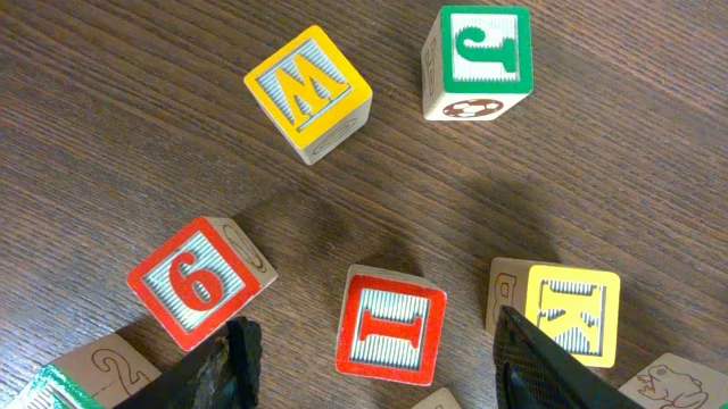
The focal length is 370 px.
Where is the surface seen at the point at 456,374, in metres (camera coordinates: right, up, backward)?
(0.036, -0.066, -0.143)

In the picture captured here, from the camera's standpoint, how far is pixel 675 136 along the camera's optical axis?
154 mm

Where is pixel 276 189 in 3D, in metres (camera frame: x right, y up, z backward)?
(-0.034, 0.006, -0.145)

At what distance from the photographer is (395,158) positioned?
5.83 inches

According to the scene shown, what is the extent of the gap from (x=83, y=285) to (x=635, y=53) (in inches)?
9.54

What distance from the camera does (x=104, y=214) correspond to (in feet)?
0.464

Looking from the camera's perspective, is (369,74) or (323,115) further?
(369,74)

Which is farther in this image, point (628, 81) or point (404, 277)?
point (628, 81)

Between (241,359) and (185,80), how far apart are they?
11.4 centimetres

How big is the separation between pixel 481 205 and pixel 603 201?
5.1 cm

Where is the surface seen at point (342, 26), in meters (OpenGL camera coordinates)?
(-0.009, 0.073, -0.151)

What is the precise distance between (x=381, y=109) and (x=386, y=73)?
1.5cm

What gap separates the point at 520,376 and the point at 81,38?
0.192 m

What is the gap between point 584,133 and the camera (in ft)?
0.500

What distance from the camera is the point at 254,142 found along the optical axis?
14.6cm

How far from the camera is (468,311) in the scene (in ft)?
0.476

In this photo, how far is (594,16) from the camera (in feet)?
0.512

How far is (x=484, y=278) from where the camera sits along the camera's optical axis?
14.6 cm

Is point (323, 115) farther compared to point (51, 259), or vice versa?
point (51, 259)

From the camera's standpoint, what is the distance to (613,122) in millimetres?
153

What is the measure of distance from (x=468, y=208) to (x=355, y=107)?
0.063 metres
